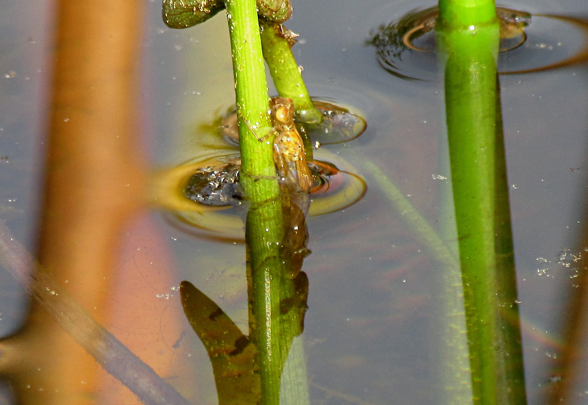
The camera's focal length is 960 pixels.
Which is nearer in depth, the spot at pixel <37, 38> or the green plant stem at <286, 73>? Tell me briefly.
The closer one is the green plant stem at <286, 73>.
Which is nearer in depth, the spot at pixel <399, 103> or the spot at pixel <533, 254>? Tell me briefly.
The closer one is the spot at pixel <533, 254>.
Compute the norm of the vector from the spot at pixel <533, 254> to the green plant stem at <286, 73>. Roughly is fine. Tell me briefly.
Somewhere around 0.05 metres.
please estimate depth for the spot at pixel <183, 252>
Roughly is fine. Tell me briefly.
Depth: 0.17 metres.
